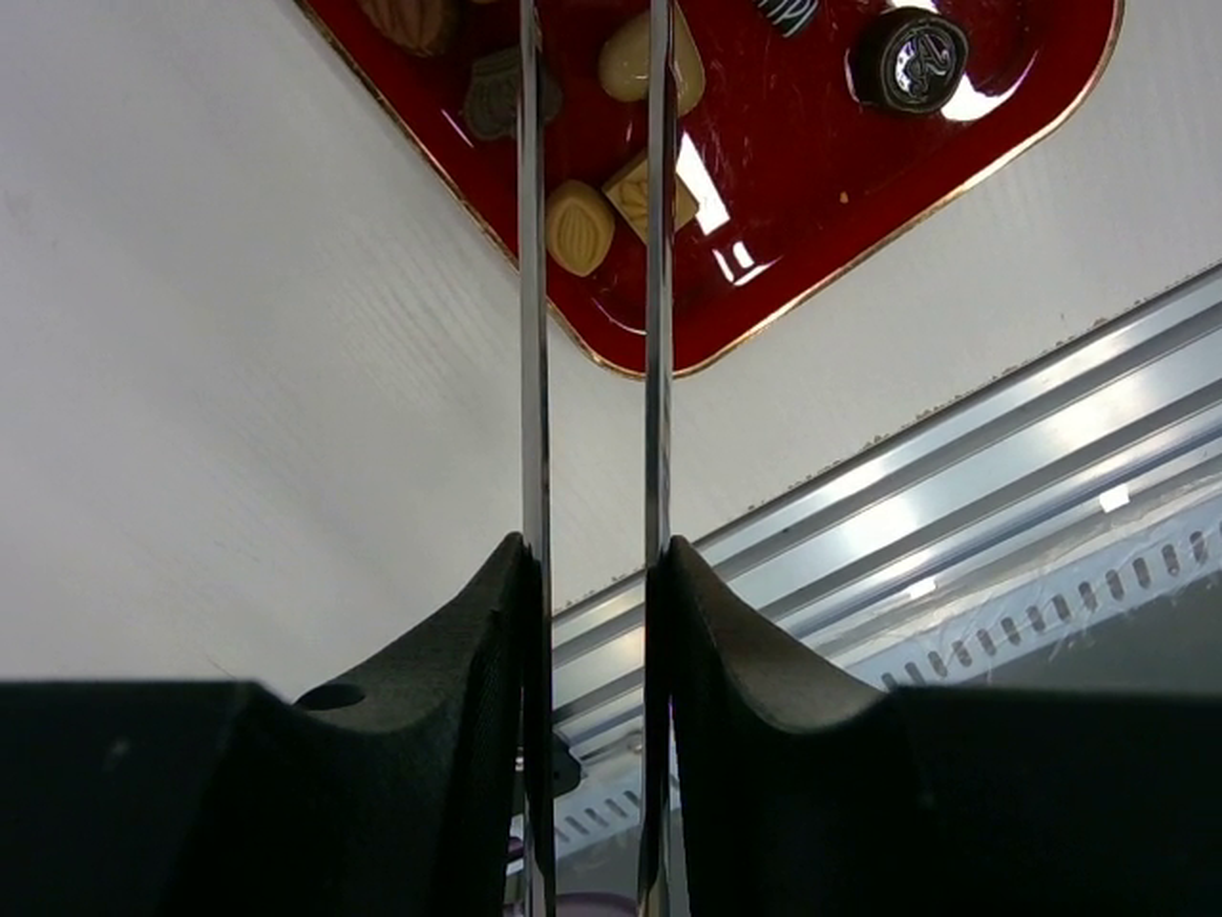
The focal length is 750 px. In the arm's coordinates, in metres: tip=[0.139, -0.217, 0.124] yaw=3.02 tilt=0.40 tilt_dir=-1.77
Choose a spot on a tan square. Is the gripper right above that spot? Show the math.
Tan square: pixel (625, 190)
Going straight down, the gripper lands at: (587, 361)
Error right in the image: about 0.011 m
Error up in the image: about 0.057 m
Image right, in the arm's axes = (cos(yaw), sin(yaw)) = (cos(3.02), sin(3.02)) = (-0.993, 0.121)
Image up, in the arm's axes = (-sin(yaw), cos(yaw)) = (-0.121, -0.993)
Move = error right * image right + error up * image up = 0.011 * (-0.993, 0.121) + 0.057 * (-0.121, -0.993) = (-0.018, -0.055) m
Goal = tip + move = (0.139, -0.217) + (-0.018, -0.055) = (0.121, -0.272) m
Length of the move = sqrt((-0.018)^2 + (-0.055)^2) = 0.058 m
Lined up (within 0.02 m)? 0.058 >= 0.02, so no
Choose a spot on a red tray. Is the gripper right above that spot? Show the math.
Red tray: pixel (808, 180)
Going straight down, the gripper lands at: (587, 361)
Error right in the image: about 0.067 m
Error up in the image: about 0.057 m
Image right, in the arm's axes = (cos(yaw), sin(yaw)) = (cos(3.02), sin(3.02)) = (-0.993, 0.121)
Image up, in the arm's axes = (-sin(yaw), cos(yaw)) = (-0.121, -0.993)
Move = error right * image right + error up * image up = 0.067 * (-0.993, 0.121) + 0.057 * (-0.121, -0.993) = (-0.073, -0.048) m
Goal = tip + move = (0.139, -0.217) + (-0.073, -0.048) = (0.066, -0.265) m
Length of the move = sqrt((-0.073)^2 + (-0.048)^2) = 0.087 m
Lined up (within 0.02 m)? 0.087 >= 0.02, so no
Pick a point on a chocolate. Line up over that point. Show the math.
Chocolate: pixel (909, 56)
Going straight down, the gripper lands at: (587, 361)
Error right in the image: about 0.085 m
Error up in the image: about 0.090 m
Image right, in the arm's axes = (cos(yaw), sin(yaw)) = (cos(3.02), sin(3.02)) = (-0.993, 0.121)
Image up, in the arm's axes = (-sin(yaw), cos(yaw)) = (-0.121, -0.993)
Move = error right * image right + error up * image up = 0.085 * (-0.993, 0.121) + 0.090 * (-0.121, -0.993) = (-0.095, -0.079) m
Goal = tip + move = (0.139, -0.217) + (-0.095, -0.079) = (0.044, -0.296) m
Length of the move = sqrt((-0.095)^2 + (-0.079)^2) = 0.124 m
Lined up to begin with (within 0.02 m)? 0.124 >= 0.02, so no
